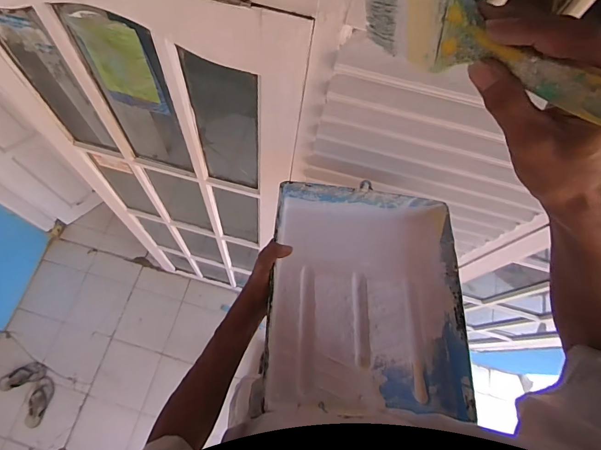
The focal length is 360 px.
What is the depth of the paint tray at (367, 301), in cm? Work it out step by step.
Edge pixels: (367, 181), (367, 411)
Actual size ≈ 35.7 cm
Apparent size = 411 - 181 = 230 px
Distance = focal length × actual size / apparent size = 360 × 35.7 / 230 = 55.9 cm
